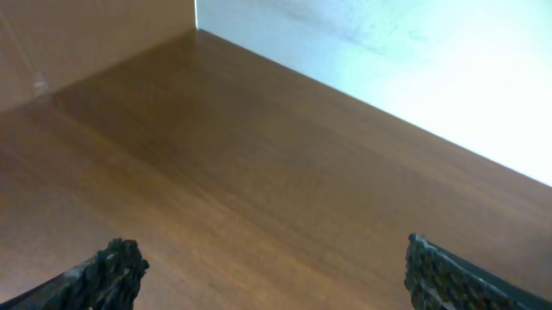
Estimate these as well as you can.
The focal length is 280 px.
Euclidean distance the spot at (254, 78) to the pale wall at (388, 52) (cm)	29
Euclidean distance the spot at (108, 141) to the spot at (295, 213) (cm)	32
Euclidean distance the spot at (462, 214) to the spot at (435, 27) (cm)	33
